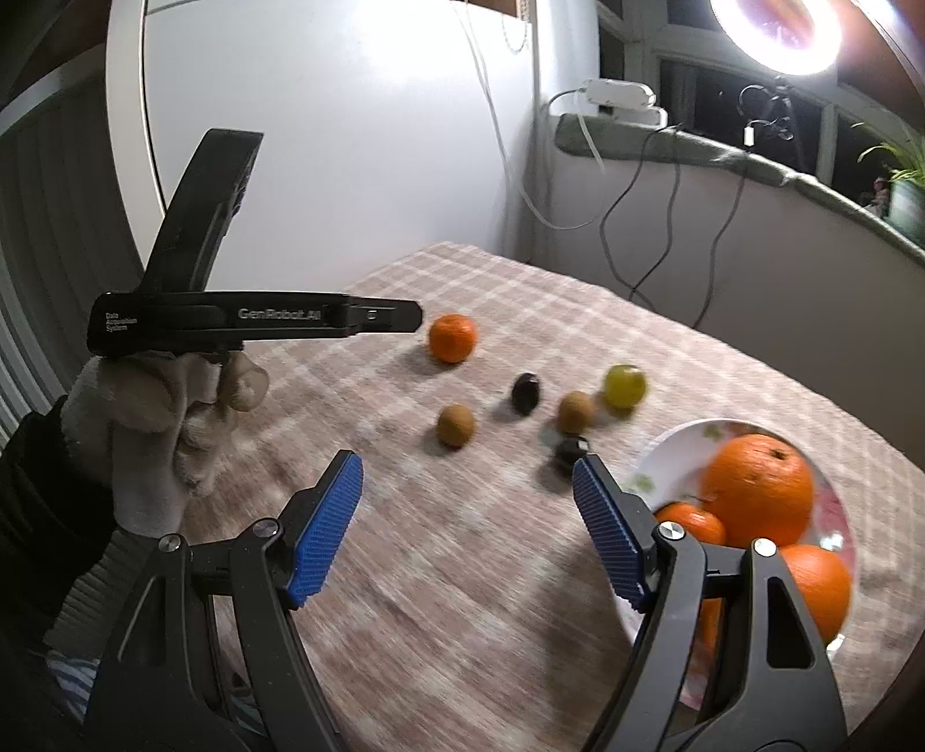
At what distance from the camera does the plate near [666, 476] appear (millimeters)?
168 millimeters.

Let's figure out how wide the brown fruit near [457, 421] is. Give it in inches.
0.9 inches.

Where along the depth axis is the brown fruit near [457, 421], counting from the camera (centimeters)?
21.6 centimeters.

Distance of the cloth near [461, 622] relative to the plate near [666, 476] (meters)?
0.132 meters.

